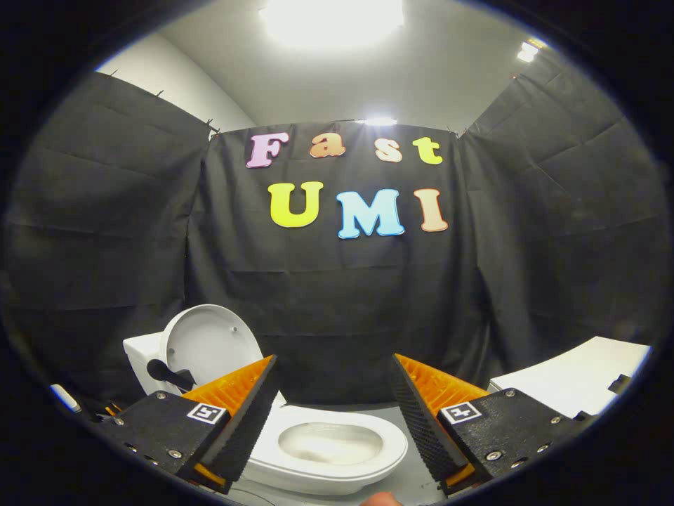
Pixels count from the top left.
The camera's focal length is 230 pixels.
Input: quick q: the spot at pixel (305,313) under 2m from the cam?
Output: Yes.
Input: I'm wondering how far the toilet lid at (210,344) is from the spot at pixel (432,242). (in m)
Output: About 1.168m.
Input: What's the depth of the spot at pixel (238,114) in this frame, in m?
Output: About 2.217m.
